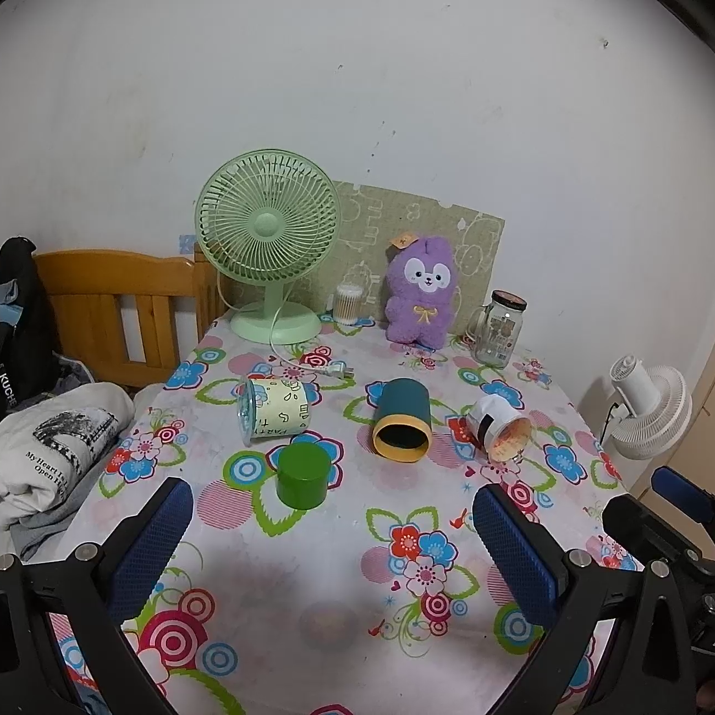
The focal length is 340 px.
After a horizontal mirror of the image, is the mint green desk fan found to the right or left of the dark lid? right
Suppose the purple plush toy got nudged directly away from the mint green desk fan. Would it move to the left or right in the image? right
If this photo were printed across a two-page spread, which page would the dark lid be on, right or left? right
